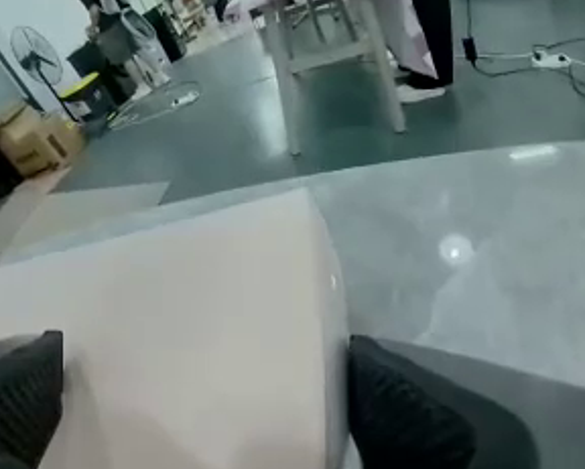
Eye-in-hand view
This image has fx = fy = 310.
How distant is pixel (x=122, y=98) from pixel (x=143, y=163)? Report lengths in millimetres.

I get 1950 millimetres.

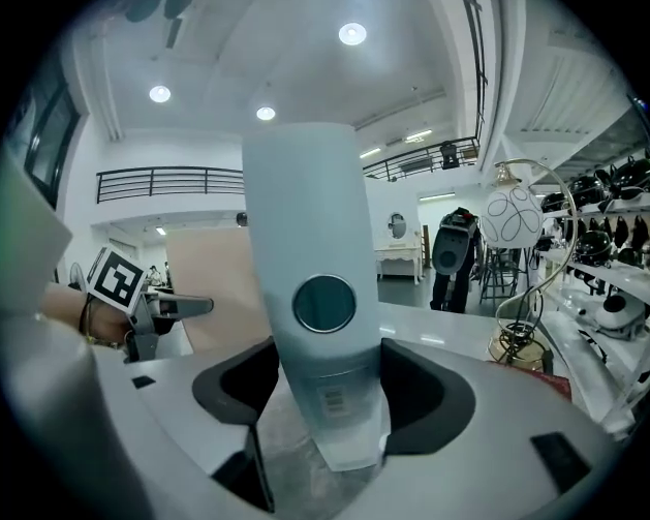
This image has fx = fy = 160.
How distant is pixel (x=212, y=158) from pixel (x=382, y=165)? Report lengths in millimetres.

I get 5642 millimetres.

